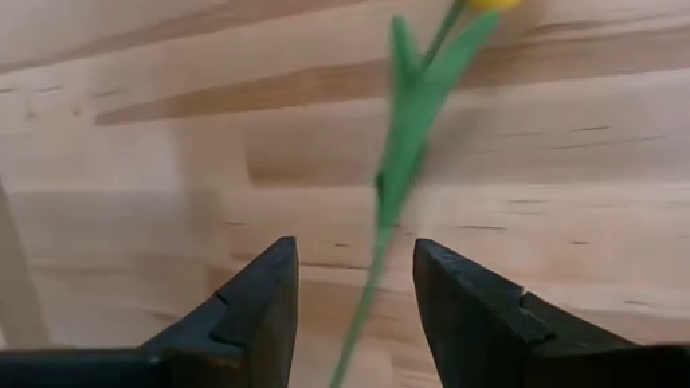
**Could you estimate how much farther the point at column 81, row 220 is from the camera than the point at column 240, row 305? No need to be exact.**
24 centimetres

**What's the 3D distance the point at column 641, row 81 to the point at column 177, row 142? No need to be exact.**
23 centimetres

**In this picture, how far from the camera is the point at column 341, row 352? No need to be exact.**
26 centimetres

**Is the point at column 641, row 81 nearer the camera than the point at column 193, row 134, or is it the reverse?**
the point at column 641, row 81

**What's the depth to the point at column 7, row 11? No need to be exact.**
28 centimetres

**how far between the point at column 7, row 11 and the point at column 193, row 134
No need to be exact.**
17 centimetres

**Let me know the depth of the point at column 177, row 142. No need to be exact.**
26 centimetres

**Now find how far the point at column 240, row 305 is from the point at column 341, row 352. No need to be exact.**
21 centimetres

